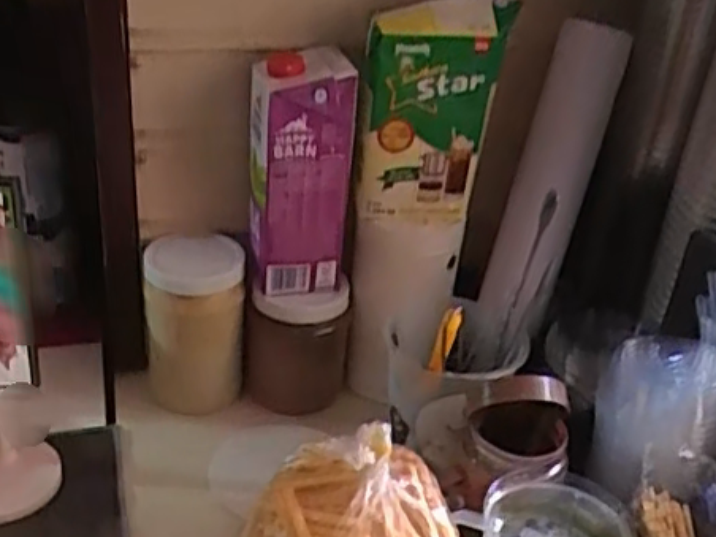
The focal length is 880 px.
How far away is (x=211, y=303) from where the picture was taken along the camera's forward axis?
0.738 meters

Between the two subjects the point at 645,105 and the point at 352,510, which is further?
the point at 645,105

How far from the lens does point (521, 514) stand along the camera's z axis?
0.620 metres

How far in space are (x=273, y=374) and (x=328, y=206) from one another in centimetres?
17.2

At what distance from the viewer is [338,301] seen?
0.767m

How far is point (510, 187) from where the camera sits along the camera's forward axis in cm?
80.9

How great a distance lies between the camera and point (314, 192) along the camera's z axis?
29.33 inches

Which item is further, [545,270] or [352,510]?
[545,270]

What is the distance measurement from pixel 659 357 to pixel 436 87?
0.877 feet

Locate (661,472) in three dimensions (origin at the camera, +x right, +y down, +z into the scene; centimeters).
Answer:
(20.1, 13.6, 59.1)

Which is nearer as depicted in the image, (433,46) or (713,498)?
(713,498)

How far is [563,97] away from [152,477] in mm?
489

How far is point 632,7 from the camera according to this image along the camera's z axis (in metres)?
0.810

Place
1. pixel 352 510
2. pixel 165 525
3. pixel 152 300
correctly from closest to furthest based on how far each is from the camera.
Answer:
pixel 352 510 < pixel 165 525 < pixel 152 300

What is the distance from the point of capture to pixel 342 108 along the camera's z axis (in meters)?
0.689

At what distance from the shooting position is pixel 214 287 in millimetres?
751

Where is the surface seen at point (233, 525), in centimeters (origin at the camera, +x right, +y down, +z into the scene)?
(-9.9, 20.4, 69.1)

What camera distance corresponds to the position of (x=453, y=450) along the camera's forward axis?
712mm

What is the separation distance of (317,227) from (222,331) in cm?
12.5

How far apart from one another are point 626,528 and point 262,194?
38.6cm

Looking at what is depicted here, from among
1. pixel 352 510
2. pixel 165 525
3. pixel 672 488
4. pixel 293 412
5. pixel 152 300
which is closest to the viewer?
pixel 352 510

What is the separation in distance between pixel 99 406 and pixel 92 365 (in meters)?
0.079

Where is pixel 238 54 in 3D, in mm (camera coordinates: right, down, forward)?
(-102, -181, 753)
